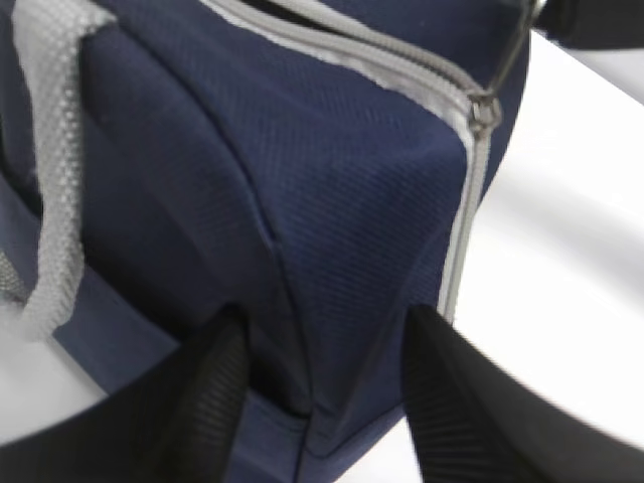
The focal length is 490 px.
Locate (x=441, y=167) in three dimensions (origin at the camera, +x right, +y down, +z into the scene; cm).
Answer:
(2.4, -1.2, 10.1)

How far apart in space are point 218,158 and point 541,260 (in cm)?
32.6

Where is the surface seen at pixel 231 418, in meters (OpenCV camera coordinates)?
(-0.019, 0.040, 0.103)

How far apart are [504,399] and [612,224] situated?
1.247 ft

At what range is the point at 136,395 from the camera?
2.95 inches

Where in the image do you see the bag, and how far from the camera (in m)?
(303, 201), 0.090 m

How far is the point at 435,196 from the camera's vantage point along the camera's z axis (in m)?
0.10

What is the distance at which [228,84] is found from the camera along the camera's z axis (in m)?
0.10

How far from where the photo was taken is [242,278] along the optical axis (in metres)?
0.10

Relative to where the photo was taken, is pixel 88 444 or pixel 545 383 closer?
pixel 88 444

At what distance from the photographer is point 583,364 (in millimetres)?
318

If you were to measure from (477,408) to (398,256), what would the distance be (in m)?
0.04

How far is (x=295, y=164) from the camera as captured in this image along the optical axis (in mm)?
91

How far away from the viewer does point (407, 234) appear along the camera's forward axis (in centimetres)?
10.3

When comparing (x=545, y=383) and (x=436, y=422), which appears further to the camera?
(x=545, y=383)

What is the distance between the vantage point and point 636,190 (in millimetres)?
430

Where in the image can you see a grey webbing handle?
(50, 181)

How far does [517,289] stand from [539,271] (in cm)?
2.7

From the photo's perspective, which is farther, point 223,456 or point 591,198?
point 591,198
